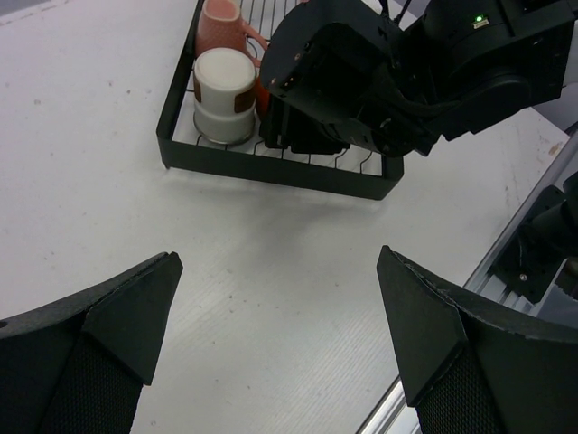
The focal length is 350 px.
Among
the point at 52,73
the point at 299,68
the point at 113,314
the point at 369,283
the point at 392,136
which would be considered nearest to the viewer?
the point at 113,314

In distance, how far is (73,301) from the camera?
3.77 inches

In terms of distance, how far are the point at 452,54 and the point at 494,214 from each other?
0.38 m

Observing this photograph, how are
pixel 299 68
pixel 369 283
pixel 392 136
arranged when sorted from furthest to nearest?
1. pixel 369 283
2. pixel 392 136
3. pixel 299 68

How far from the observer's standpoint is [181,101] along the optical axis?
450 millimetres

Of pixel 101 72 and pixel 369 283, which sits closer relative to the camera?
pixel 369 283

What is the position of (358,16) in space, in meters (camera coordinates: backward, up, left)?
(-0.194, 0.113, -0.035)

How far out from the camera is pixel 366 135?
0.24 meters

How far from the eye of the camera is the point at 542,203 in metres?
0.52

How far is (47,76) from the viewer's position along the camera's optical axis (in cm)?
45.9

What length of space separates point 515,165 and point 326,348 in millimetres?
428

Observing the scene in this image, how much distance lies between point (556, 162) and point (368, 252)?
0.39 metres

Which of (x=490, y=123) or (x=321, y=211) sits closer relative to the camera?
(x=490, y=123)

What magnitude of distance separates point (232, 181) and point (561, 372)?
416mm

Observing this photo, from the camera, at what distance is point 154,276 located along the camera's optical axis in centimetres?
12.7

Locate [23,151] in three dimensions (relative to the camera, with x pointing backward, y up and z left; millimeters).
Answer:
(-408, 80, 318)

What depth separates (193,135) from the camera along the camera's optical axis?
0.45 meters

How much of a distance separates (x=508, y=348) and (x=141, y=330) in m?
0.11

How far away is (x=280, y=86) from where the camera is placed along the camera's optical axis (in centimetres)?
20.6

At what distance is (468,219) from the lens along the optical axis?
49.3 centimetres

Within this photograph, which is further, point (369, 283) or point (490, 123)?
point (369, 283)

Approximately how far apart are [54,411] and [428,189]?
497 millimetres

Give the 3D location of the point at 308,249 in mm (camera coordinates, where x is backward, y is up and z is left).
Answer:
(-426, -35, -17)
